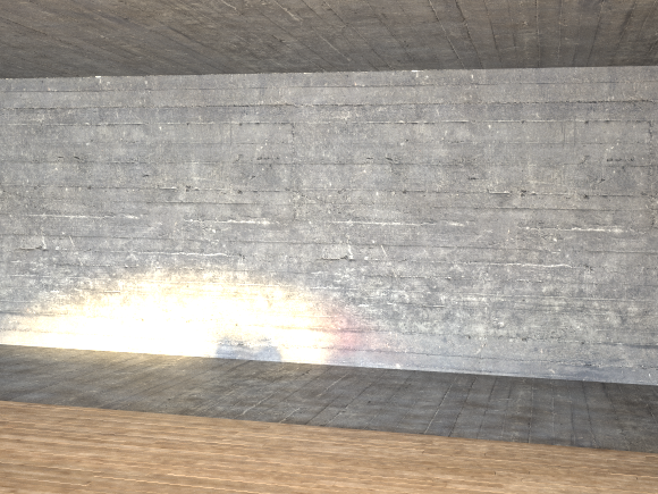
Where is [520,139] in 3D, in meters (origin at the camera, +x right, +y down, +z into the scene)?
(1.61, -0.91, 8.56)

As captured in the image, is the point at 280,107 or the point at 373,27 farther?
the point at 280,107

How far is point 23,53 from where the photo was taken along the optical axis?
8023 mm

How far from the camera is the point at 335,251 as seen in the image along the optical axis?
891 centimetres

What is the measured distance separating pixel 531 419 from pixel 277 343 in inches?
115

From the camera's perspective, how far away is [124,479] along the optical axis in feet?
15.0

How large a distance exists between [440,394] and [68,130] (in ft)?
14.4

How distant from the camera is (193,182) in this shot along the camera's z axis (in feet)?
30.1

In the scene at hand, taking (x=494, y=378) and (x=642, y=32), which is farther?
(x=494, y=378)

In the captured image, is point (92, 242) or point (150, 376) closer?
point (150, 376)

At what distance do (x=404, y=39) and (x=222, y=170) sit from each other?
255cm

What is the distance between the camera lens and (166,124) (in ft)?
30.2

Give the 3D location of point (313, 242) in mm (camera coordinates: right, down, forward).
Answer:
(-140, -42, 8952)

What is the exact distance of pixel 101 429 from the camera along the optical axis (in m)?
5.60

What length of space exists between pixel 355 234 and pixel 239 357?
1.55 meters

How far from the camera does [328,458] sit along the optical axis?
514 centimetres

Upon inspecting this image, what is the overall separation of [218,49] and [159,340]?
9.70ft

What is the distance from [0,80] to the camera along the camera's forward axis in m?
9.56

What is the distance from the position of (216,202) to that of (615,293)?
3.54 metres

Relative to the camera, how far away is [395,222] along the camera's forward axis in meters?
8.80

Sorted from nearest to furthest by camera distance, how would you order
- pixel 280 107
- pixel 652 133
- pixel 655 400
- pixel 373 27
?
1. pixel 373 27
2. pixel 655 400
3. pixel 652 133
4. pixel 280 107

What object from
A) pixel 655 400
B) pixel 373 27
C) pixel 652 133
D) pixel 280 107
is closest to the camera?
pixel 373 27

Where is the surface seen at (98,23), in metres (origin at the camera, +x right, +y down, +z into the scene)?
(-1.58, -1.53, 6.70)
